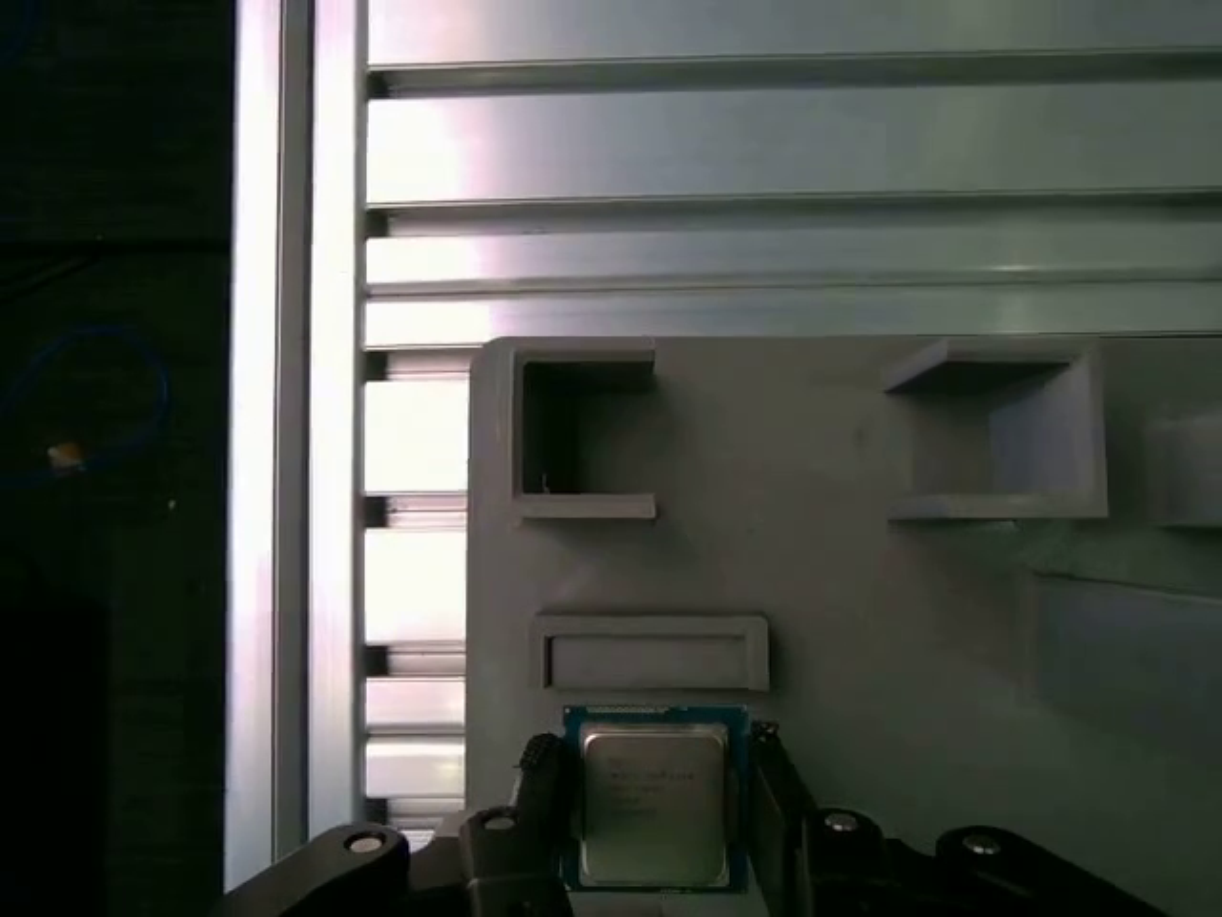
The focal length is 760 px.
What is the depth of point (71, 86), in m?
1.101
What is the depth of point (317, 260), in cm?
20.9
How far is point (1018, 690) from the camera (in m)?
0.191
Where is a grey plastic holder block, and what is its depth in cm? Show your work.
Pixel: (579, 650)
Edge pixels: (531, 652), (768, 652)
Size in the image = 768 - 531 = 237 px
True size ~ 5.7 cm
Distance from the camera = focal length * true size / size in the image = 760 * 5.7 / 237 = 18.3 cm
